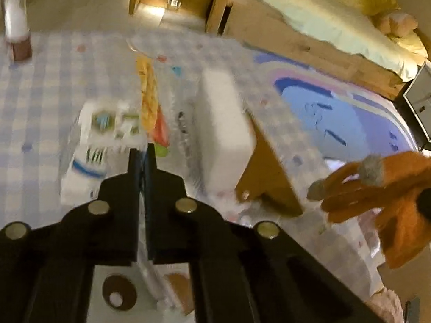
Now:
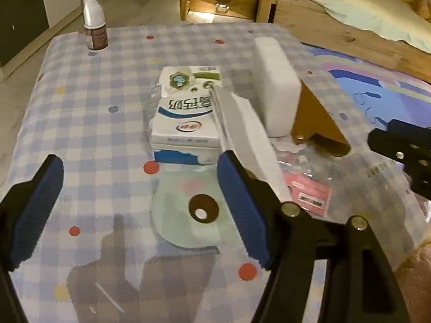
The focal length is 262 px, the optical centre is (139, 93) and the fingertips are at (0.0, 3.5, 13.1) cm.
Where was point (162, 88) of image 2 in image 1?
[82, 129]
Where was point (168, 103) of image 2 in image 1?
[86, 153]
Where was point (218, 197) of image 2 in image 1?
[137, 281]
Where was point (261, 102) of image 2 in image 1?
[203, 152]
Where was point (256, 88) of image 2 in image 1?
[198, 128]
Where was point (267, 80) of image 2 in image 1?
[214, 136]
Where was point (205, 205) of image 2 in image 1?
[122, 289]
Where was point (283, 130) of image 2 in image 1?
[226, 185]
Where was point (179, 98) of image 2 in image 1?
[100, 146]
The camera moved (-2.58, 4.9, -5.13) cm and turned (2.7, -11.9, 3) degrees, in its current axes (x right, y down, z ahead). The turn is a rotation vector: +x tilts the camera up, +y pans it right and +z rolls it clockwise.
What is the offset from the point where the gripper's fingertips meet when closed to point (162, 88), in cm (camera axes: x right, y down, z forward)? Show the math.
Same point in image 1: (82, 129)
Lens distortion: small
Corrected for the turn = (82, 129) rotated by (-2.7, 11.9, -3) degrees = (139, 142)
Shift in y = 142 - 88 = 54 px
Pixels from centre = 142 - 93 = 49 px
Depth = (focal length * move down - pixels from centre * move ahead) / shift = (262 * 4.9 - 49 * (-5.13)) / 54 = (1283.8 - (-251.37)) / 54 = 1535.17 / 54 = 28.4 cm
Right of the camera = (x - centre x) * depth / focal length = (162 - 139) * 28.4 / 262 = 2.5 cm
Down from the camera = (y - centre y) * depth / focal length = (88 - 93) * 28.4 / 262 = -0.5 cm
Offset = (right, down, depth) - fingertips = (2.5, -0.5, 28.4) - (0.0, 3.5, 13.1) = (2.5, -4.0, 15.3) cm
Between the fingers? no
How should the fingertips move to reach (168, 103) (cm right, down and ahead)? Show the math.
Same point in image 1: (86, 153)
Lens distortion: small
Corrected for the turn = (86, 153) rotated by (-2.7, 11.9, -3) degrees = (144, 166)
Shift in y = 166 - 103 = 63 px
Pixels from centre = 166 - 93 = 73 px
Depth = (focal length * move down - pixels from centre * move ahead) / shift = (262 * 4.9 - 73 * (-5.13)) / 63 = (1283.8 - (-374.49)) / 63 = 1658.29 / 63 = 26.3 cm
Right of the camera = (x - centre x) * depth / focal length = (168 - 139) * 26.3 / 262 = 2.9 cm
Down from the camera = (y - centre y) * depth / focal length = (103 - 93) * 26.3 / 262 = 1.0 cm
Offset = (right, down, depth) - fingertips = (2.9, 1.0, 26.3) - (0.0, 3.5, 13.1) = (2.9, -2.5, 13.2) cm
Between the fingers? no
